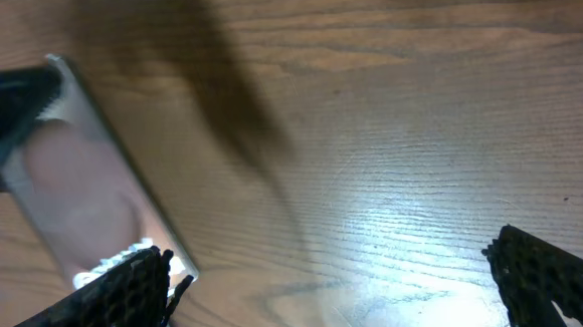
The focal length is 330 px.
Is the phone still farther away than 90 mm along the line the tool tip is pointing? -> Yes.
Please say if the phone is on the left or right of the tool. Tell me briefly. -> Easy: left.
